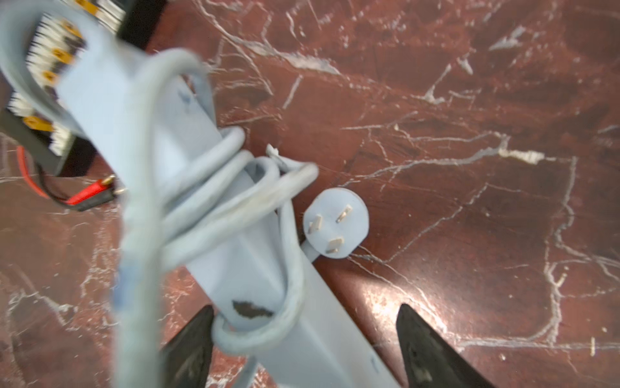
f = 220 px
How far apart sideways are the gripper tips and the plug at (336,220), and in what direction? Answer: Right: 1.9 centimetres.
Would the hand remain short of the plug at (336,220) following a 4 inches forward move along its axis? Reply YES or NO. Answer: NO.
